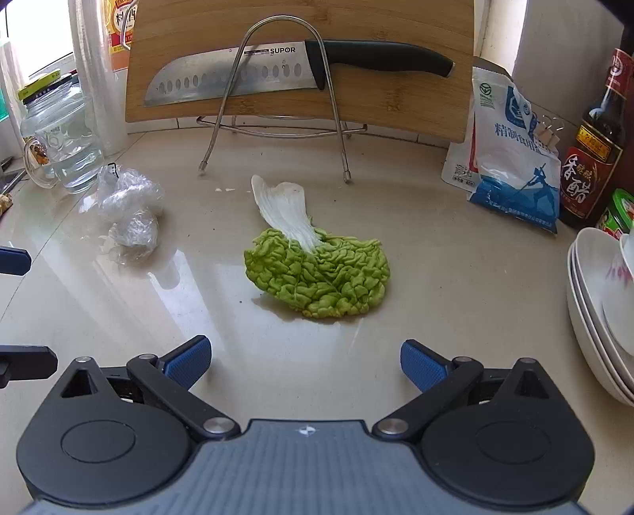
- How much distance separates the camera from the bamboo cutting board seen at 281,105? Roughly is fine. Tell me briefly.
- 24 cm from the camera.
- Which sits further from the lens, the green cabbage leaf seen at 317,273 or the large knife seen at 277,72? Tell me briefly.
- The large knife, I'd say.
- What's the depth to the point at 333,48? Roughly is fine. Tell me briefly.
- 20 cm or so.
